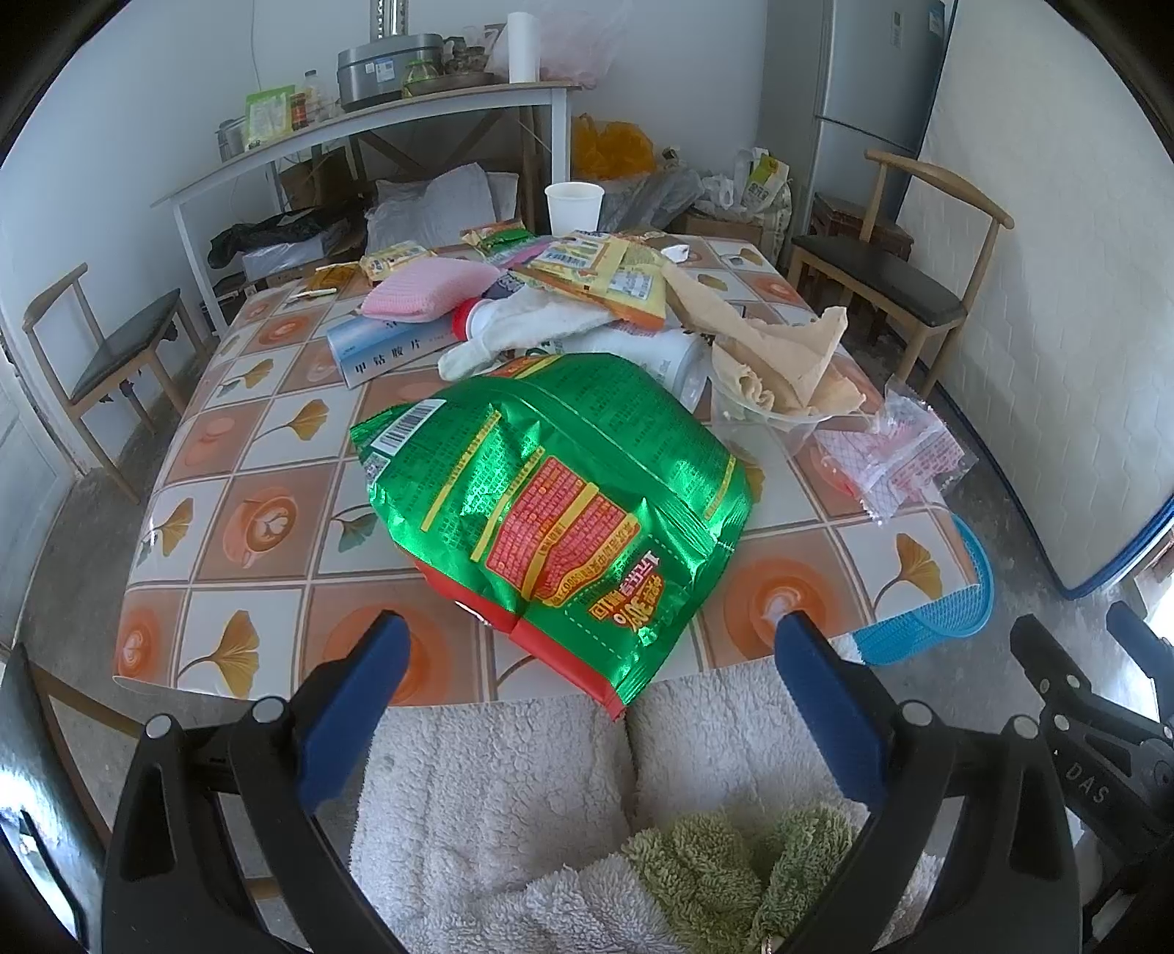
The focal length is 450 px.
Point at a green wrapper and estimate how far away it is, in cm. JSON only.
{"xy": [556, 494], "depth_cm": 20.0}
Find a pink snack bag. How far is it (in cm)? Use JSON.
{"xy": [422, 289], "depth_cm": 32.0}
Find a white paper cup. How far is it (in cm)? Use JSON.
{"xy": [572, 203], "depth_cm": 46.2}
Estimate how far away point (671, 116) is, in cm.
149.8
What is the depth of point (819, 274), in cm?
121.8
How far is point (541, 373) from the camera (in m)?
0.224
